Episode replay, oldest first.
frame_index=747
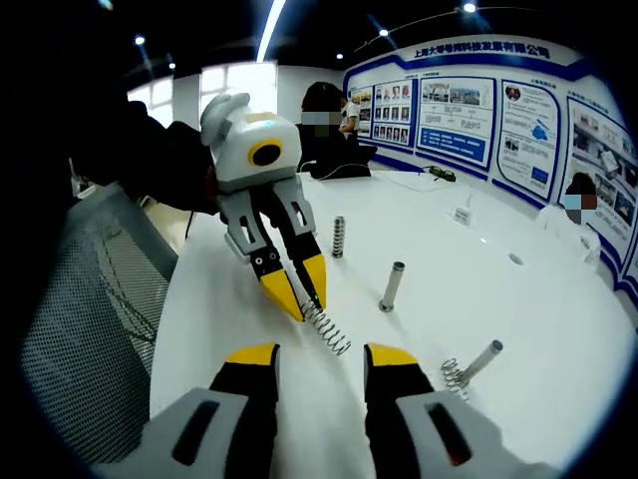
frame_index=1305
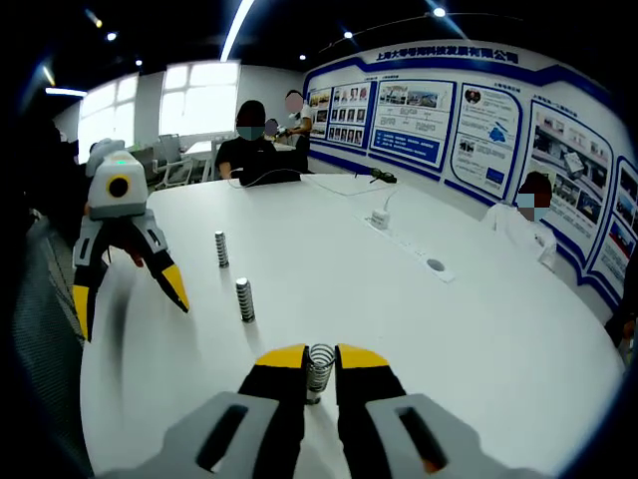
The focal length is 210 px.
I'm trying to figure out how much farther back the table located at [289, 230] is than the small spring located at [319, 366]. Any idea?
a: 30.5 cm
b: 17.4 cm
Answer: a: 30.5 cm
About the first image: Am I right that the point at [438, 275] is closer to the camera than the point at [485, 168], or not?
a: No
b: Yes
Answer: b: Yes
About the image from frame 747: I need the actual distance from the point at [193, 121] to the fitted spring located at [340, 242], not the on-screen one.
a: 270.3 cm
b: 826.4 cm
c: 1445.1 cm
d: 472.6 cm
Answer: d: 472.6 cm
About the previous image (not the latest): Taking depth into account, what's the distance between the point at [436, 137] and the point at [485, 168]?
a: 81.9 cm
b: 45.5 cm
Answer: a: 81.9 cm
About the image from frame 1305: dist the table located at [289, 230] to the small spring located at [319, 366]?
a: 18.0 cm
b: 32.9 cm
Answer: b: 32.9 cm
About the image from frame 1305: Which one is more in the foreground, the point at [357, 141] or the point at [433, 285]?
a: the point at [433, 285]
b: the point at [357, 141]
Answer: a: the point at [433, 285]
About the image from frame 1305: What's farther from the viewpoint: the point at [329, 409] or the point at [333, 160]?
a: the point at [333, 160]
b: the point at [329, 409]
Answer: a: the point at [333, 160]
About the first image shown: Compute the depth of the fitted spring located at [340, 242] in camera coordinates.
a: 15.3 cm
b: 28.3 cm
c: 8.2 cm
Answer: b: 28.3 cm
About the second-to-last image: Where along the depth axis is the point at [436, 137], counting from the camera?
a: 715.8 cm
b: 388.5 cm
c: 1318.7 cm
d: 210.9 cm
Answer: d: 210.9 cm
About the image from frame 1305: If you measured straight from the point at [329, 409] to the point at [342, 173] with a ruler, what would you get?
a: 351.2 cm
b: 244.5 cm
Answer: a: 351.2 cm
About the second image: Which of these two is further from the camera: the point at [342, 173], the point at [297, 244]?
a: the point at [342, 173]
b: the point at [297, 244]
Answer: a: the point at [342, 173]
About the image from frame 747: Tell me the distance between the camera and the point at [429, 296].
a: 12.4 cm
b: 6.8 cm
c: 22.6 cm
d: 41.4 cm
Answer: c: 22.6 cm
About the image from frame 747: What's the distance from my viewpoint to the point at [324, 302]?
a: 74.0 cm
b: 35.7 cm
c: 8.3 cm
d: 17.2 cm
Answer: d: 17.2 cm
